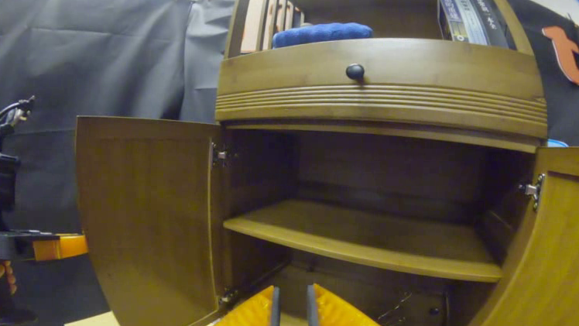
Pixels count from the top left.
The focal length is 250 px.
Input: Is the blue cloth at x=323, y=34 more than 63 centimetres from where the picture was taken? Answer yes or no.
Output: No
Input: In this picture, how far from the camera is the surface at x=395, y=195? Round it. Spell it out.
Output: Fifty-eight centimetres
Input: Camera-to-wooden shoe cabinet at x=380, y=84 range? Round it. Spell it out.
Output: Twenty-nine centimetres
